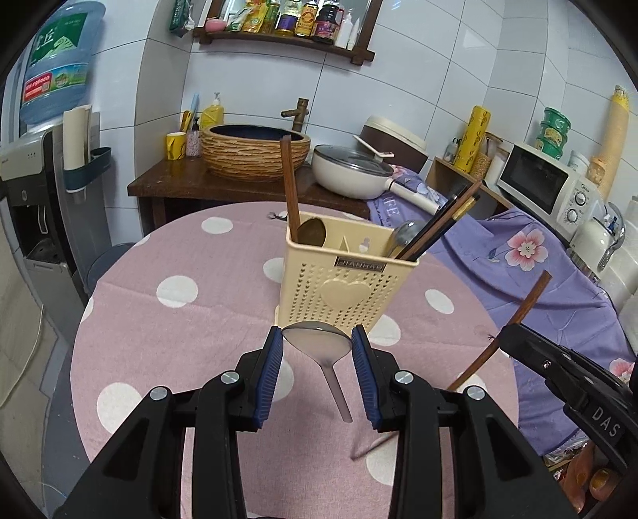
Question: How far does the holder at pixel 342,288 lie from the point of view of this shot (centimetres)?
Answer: I'd say 26.1 cm.

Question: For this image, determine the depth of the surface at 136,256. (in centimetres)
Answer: Close to 36.1 cm.

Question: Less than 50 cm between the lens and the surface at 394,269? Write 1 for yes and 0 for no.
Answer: 1

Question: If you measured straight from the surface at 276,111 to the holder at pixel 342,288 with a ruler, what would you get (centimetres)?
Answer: 98.1 cm or so.

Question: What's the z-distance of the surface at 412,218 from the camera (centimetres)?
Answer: That's 75.8 cm.

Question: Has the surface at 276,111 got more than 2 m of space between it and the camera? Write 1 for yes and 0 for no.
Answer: 0

